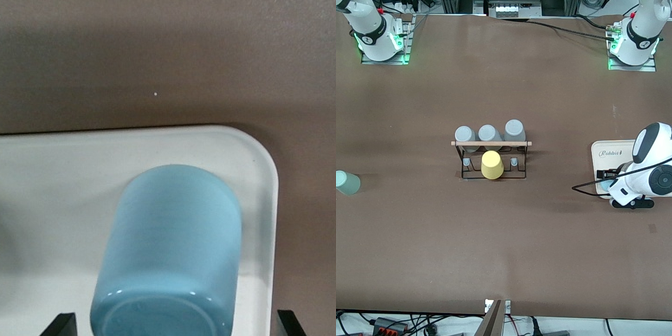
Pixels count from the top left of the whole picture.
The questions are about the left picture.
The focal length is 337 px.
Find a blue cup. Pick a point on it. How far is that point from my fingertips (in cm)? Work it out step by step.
Where the fingertips would meet: at (178, 317), depth ≈ 16.4 cm
Blue cup: at (169, 272), depth ≈ 12.4 cm
Forward = object depth - fingertip depth = 12.4 - 16.4 = -4.0 cm
Right of the fingertips ≈ -0.1 cm
Down from the fingertips ≈ -3.2 cm
Total distance = √(forward² + right² + down²) = √((-4.0)² + (-0.1)² + (-3.2)²) = 5.1 cm
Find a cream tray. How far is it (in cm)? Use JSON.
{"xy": [261, 165], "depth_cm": 18.9}
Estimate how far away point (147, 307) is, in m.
0.123
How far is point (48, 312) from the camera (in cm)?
24.3
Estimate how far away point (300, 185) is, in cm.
19.6
